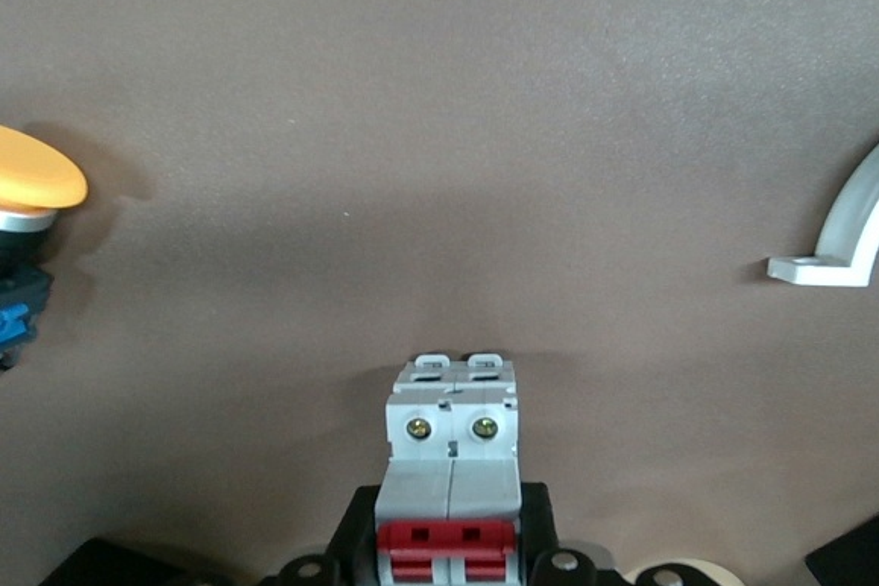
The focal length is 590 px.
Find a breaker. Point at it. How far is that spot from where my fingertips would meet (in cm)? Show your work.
Where the fingertips would meet: at (450, 515), depth ≈ 16.4 cm
Breaker: at (447, 507), depth ≈ 14.1 cm
Forward = object depth − fingertip depth = 14.1 − 16.4 = -2.3 cm
Right of the fingertips ≈ 0.1 cm
Down from the fingertips ≈ -1.0 cm
Distance = √(forward² + right² + down²) = √((-2.3)² + 0.1² + (-1.0)²) = 2.5 cm
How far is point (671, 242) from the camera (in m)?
0.189
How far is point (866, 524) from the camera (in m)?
0.212
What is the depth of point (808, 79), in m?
0.177
